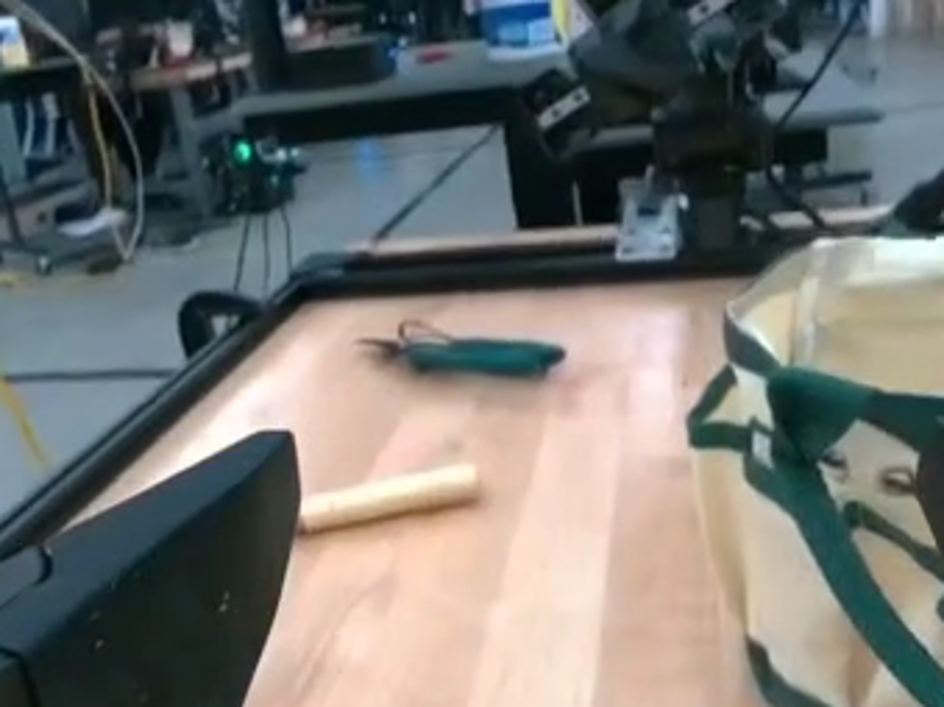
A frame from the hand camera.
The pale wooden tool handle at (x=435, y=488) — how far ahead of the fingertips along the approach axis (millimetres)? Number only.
308
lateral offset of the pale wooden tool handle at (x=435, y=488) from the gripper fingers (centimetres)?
left by 5.5
